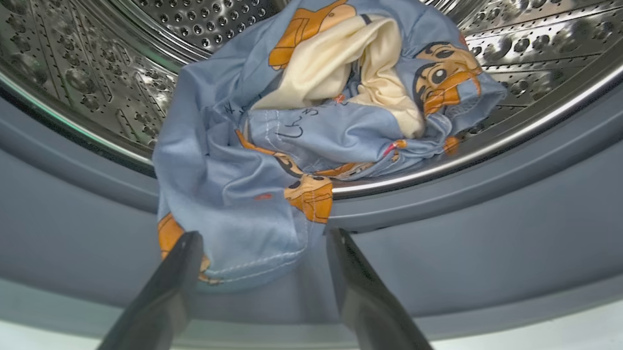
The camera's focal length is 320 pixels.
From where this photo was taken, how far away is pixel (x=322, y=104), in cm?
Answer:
18.4cm
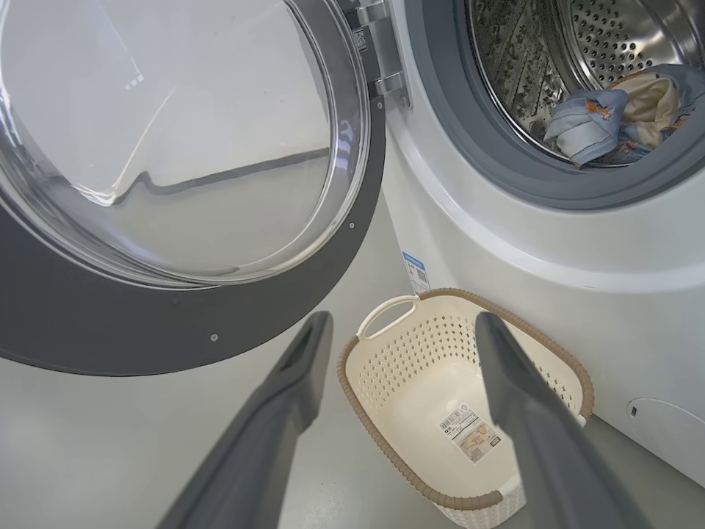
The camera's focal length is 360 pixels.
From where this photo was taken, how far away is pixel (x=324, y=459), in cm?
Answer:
52.2cm
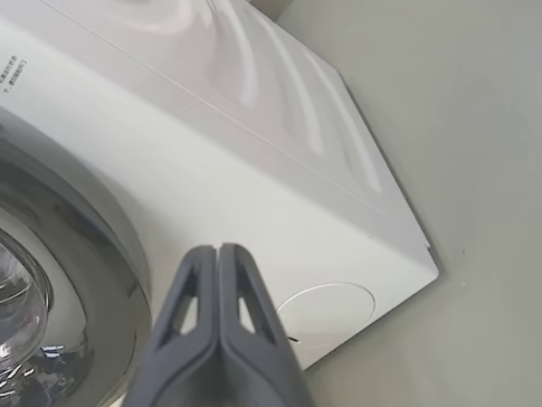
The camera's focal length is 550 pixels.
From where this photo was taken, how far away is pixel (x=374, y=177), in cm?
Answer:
59.3cm
